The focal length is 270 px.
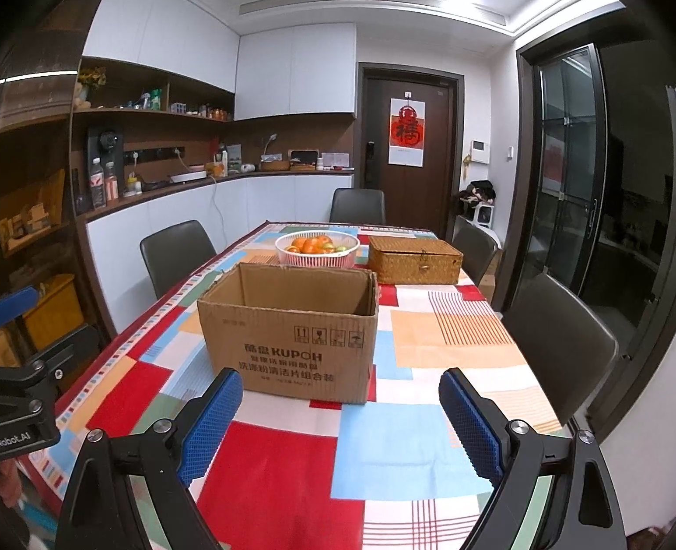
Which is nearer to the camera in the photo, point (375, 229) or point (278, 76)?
point (375, 229)

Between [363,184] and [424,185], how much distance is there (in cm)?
59.1

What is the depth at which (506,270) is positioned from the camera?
1.841 meters

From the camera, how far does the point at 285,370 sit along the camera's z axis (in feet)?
1.086

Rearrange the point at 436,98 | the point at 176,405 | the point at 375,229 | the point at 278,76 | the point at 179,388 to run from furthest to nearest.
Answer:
the point at 436,98 → the point at 278,76 → the point at 375,229 → the point at 179,388 → the point at 176,405

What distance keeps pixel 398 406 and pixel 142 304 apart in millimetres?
1242

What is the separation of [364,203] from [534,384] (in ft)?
5.464

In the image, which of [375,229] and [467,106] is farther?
[467,106]

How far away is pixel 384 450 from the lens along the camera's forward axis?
280 millimetres

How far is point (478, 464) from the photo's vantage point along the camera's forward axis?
0.204ft

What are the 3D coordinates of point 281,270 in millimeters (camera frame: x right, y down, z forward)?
(-92, -7, 433)

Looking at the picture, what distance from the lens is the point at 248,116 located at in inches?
73.74

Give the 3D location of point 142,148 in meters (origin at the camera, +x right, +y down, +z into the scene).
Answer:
(-1.272, -0.854, 1.277)

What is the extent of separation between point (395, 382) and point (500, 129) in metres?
2.334

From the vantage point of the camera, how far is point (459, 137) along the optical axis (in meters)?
2.032

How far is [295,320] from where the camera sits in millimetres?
298

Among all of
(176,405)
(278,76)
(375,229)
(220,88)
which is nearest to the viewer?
(176,405)

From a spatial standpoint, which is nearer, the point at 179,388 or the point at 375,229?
the point at 179,388

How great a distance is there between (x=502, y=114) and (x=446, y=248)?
6.272 feet

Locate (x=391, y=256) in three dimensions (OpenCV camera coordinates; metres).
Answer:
(0.137, -0.049, 0.686)

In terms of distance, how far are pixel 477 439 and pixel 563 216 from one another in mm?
1778

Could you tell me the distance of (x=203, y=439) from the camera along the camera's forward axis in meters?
0.070

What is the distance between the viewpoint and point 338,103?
5.883ft
